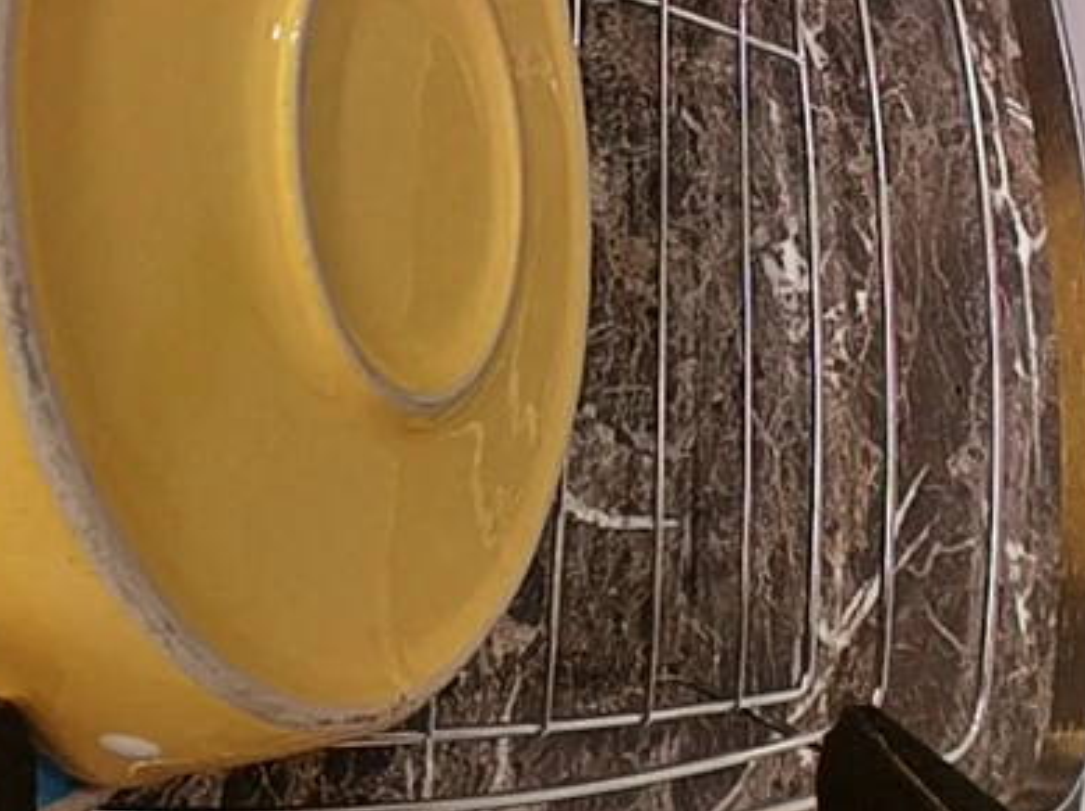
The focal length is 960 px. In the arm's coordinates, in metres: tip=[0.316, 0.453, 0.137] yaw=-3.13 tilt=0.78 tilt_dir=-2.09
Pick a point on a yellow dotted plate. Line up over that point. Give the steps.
Yellow dotted plate: at (146, 96)
Where the gripper would land: (344, 721)
Error right in the picture ~ -0.032 m
Error up in the picture ~ 0.069 m
Picture right, in the arm's axes = (cos(yaw), sin(yaw)) = (cos(-3.13), sin(-3.13)) = (-1.000, -0.012)
Picture up, in the arm's axes = (-sin(yaw), cos(yaw)) = (0.012, -1.000)
Move = error right * picture right + error up * picture up = -0.032 * (-1.000, -0.012) + 0.069 * (0.012, -1.000) = (0.033, -0.069) m
Goal = tip + move = (0.316, 0.453) + (0.033, -0.069) = (0.349, 0.384) m
Distance to move = sqrt(0.033**2 + (-0.069)**2) = 0.076 m
Lined up before the move (within 0.02 m)? 0.076 >= 0.02, so no
